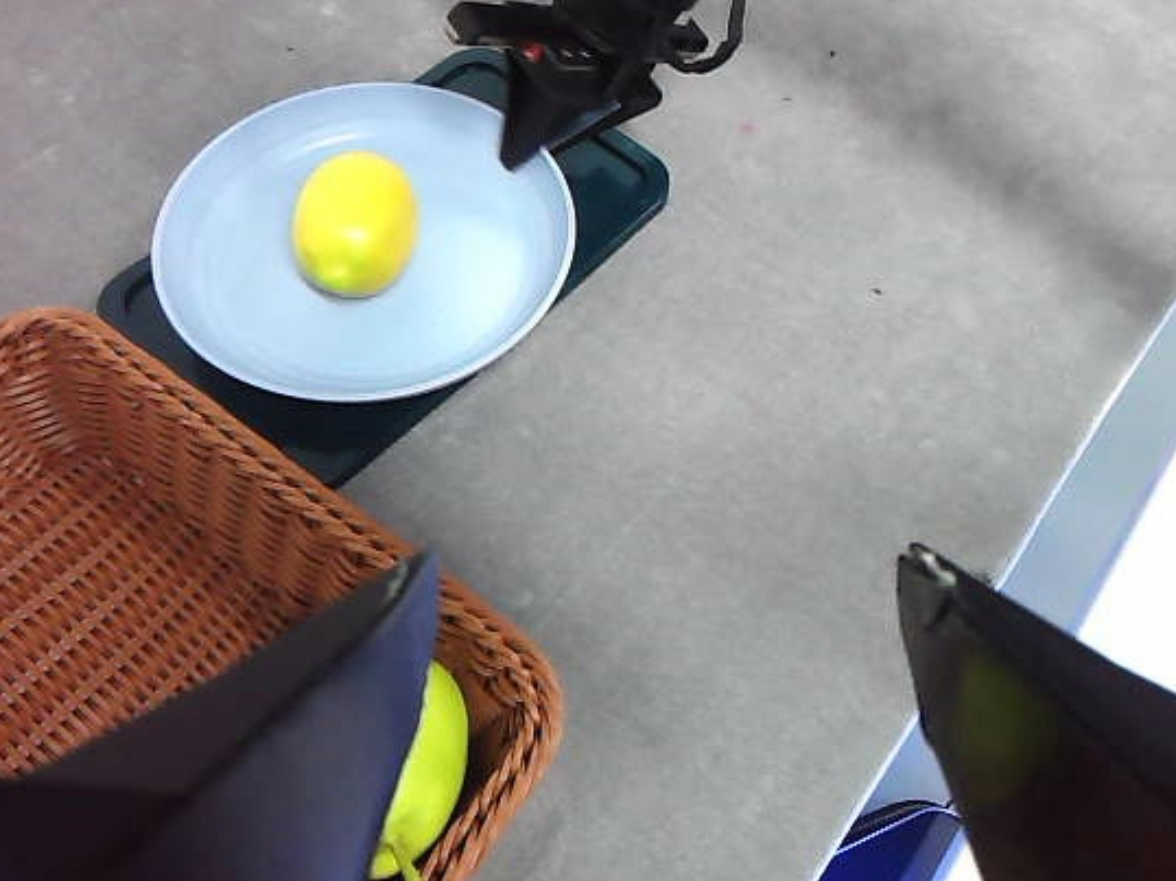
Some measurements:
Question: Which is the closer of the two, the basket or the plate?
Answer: The basket

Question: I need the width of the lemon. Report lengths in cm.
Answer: Approx. 5.9 centimeters

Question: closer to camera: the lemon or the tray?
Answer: The lemon

